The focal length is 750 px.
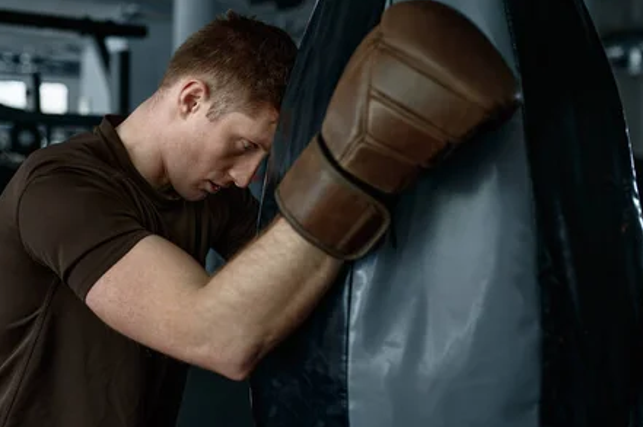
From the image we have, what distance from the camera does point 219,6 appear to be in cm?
642

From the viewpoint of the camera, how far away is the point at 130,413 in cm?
96

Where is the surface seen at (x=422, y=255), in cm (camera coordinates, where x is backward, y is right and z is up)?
(-64, 9, -4)

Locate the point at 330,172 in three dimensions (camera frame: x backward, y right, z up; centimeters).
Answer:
(-61, 1, 3)

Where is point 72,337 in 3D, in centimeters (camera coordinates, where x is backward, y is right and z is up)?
(-94, -32, -16)

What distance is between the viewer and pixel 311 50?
0.73 metres

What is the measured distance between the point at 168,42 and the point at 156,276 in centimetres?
720

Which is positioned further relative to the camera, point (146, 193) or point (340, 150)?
point (146, 193)

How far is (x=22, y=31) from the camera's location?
304 inches

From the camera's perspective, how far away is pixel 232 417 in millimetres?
3127

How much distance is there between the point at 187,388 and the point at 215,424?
1.67 feet

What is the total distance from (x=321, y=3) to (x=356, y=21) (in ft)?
0.23

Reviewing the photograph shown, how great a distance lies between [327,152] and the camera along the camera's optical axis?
2.04ft

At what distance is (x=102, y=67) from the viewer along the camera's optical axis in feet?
9.88

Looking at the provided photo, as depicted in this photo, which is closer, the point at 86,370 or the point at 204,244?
the point at 86,370

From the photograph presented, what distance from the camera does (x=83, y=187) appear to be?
804 mm

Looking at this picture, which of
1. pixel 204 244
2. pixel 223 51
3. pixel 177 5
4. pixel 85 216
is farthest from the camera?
pixel 177 5

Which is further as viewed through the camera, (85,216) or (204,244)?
(204,244)

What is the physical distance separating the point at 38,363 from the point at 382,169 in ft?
1.84

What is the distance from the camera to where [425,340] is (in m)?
0.64

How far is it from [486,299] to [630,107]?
321 inches

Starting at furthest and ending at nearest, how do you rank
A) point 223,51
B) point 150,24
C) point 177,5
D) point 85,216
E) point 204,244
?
point 150,24, point 177,5, point 204,244, point 223,51, point 85,216

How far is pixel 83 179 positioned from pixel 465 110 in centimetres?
45
